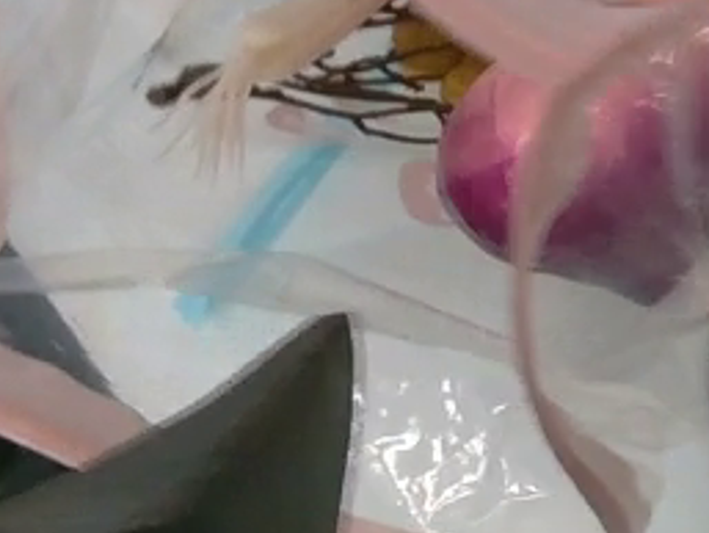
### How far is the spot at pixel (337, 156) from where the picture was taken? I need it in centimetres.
40.1

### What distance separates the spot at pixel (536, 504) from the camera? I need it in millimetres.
344

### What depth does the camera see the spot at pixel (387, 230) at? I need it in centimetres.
39.1

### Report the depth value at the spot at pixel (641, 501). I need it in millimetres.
325

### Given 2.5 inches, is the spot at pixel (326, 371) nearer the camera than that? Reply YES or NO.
NO

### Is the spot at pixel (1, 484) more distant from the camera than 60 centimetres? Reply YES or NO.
NO

